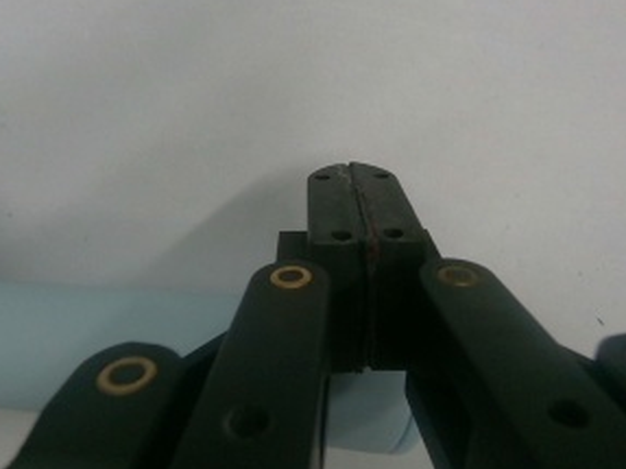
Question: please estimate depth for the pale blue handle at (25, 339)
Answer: 9.0 cm

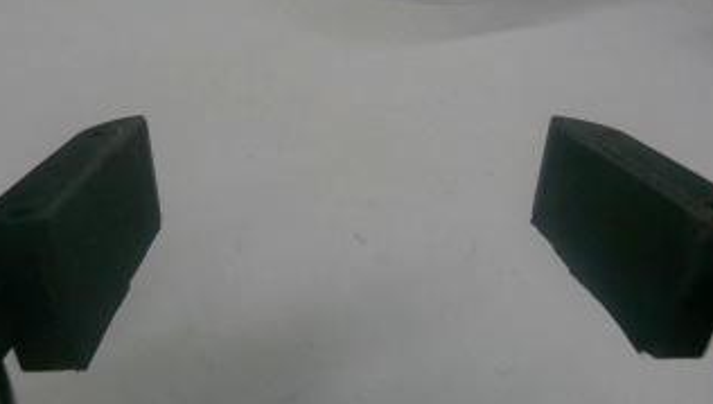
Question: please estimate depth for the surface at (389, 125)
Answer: 22.1 cm

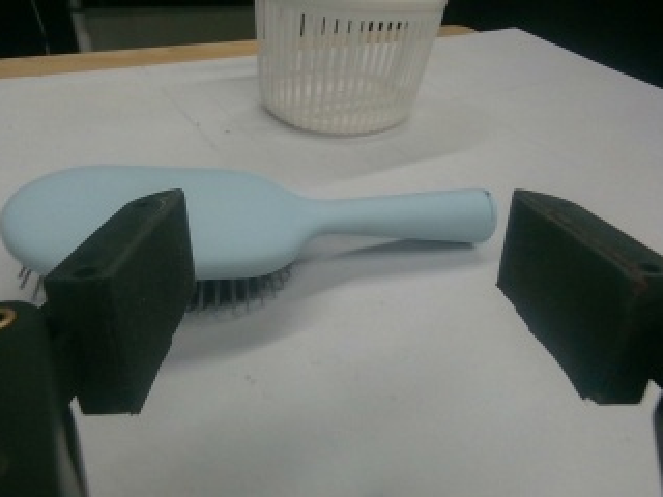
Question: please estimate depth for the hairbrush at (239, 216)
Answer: 18.8 cm

